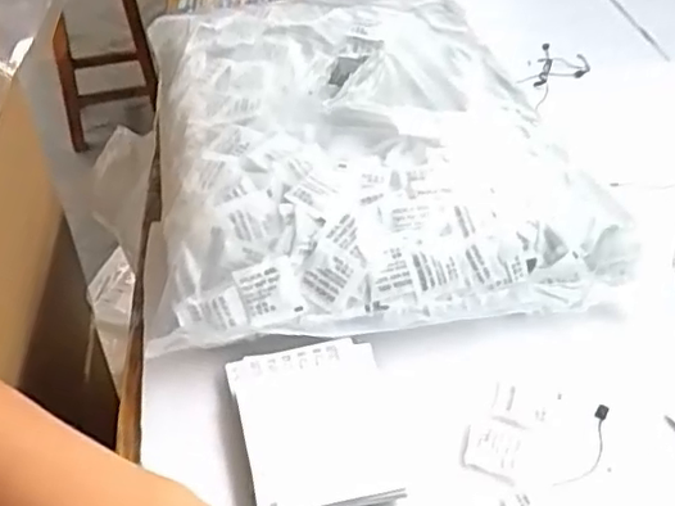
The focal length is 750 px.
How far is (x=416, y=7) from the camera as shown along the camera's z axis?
78.8cm

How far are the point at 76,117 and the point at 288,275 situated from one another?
1900 millimetres

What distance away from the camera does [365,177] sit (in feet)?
1.843

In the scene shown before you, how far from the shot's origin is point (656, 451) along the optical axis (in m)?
0.485

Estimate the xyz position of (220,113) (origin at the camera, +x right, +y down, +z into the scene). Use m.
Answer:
(-0.097, -0.116, 0.624)

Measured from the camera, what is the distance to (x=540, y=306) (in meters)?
0.555

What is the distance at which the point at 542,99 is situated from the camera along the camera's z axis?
890mm

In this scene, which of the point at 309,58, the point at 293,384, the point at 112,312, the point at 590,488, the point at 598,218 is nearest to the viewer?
the point at 590,488

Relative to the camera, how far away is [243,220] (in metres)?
0.535

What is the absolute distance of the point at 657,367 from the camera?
21.05 inches

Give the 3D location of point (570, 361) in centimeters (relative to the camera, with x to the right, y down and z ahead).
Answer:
(16.8, 7.8, 53.2)

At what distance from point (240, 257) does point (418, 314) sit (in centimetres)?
13.2

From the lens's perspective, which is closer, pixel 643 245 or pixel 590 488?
pixel 590 488

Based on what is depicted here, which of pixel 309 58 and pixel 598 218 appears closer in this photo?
pixel 598 218

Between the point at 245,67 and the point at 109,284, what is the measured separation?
2.523 feet

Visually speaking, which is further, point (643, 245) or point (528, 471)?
point (643, 245)

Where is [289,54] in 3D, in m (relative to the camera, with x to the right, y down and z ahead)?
(-0.044, -0.182, 0.691)

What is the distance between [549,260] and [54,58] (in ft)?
6.407

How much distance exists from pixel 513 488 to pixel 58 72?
2084 millimetres

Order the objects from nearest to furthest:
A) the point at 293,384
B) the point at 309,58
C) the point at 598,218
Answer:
the point at 293,384, the point at 598,218, the point at 309,58

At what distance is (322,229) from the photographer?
0.532 meters

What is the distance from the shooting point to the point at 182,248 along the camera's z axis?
20.85 inches

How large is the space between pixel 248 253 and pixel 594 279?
0.865 feet
